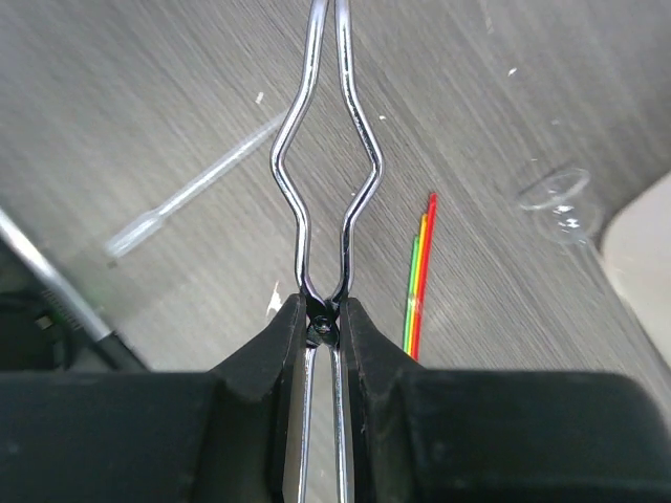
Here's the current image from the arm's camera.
Give me the depth of the point at 30,325.
The depth is 9.9 in.
What's the distance to the point at 342,104 from the camera position?
Estimated at 9.0 in.
Given 20 in, is the thin red-orange stick at 424,268 nearer the camera than that? Write 1 for yes and 0 for no.
1
Straight-line distance, the thin red-orange stick at 424,268 to the point at 30,325?
About 9.6 in, straight-line.
